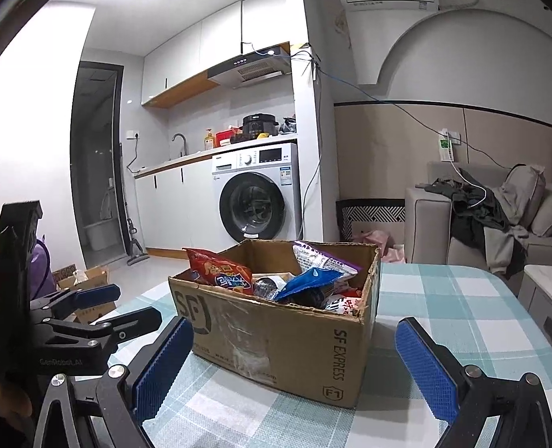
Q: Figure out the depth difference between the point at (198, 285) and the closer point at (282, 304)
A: 0.048 m.
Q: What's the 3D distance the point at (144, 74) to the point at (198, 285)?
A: 3.537 m.
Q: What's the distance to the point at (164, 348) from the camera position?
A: 0.074 m.
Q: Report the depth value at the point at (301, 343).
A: 0.165 m.
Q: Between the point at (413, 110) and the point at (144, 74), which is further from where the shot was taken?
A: The point at (144, 74).
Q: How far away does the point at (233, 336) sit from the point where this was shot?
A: 0.204 m.
